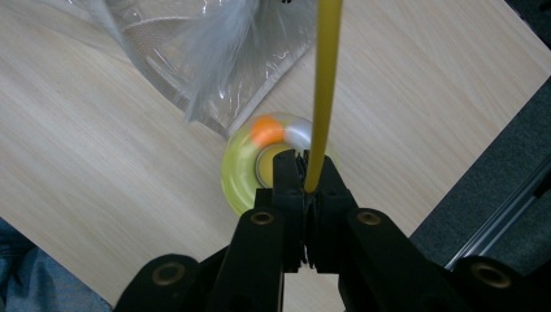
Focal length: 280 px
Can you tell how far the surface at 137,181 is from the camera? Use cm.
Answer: About 32.3 cm
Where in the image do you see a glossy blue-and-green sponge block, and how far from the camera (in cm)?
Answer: Glossy blue-and-green sponge block not visible
